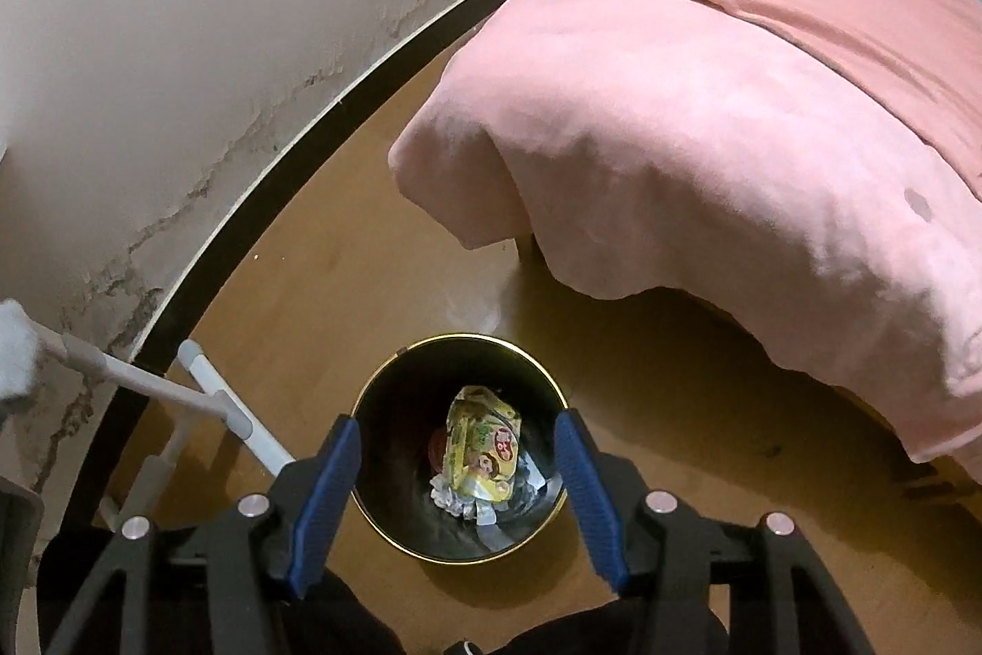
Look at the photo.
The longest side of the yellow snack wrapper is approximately 14.6 cm.
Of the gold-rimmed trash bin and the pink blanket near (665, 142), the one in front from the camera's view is the pink blanket.
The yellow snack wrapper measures 9.3 cm across.
